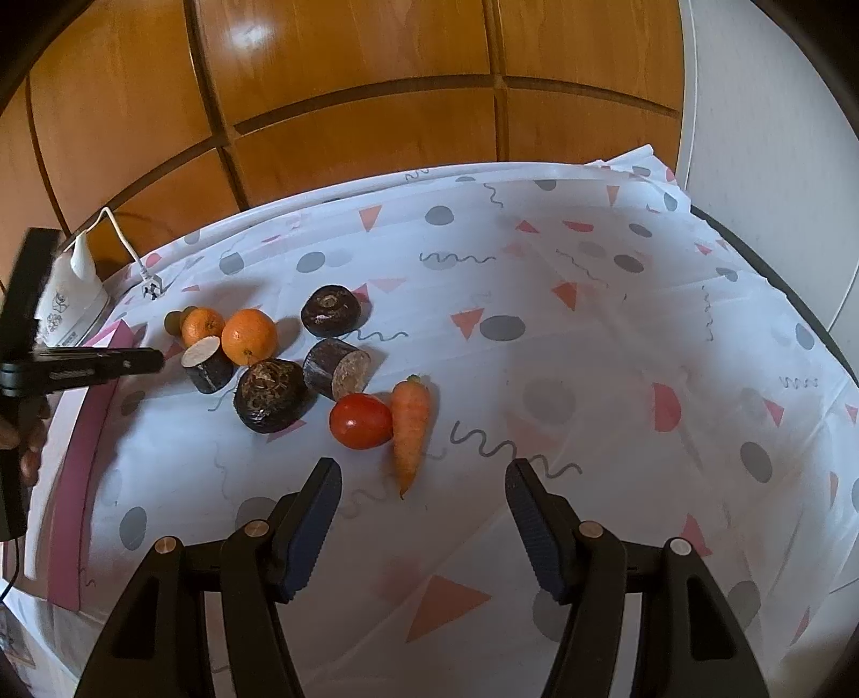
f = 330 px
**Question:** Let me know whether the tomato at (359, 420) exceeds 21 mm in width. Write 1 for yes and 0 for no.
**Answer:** 1

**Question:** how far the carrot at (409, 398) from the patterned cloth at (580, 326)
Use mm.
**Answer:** approximately 131 mm

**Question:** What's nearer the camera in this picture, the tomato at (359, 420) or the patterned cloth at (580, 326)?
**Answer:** the tomato

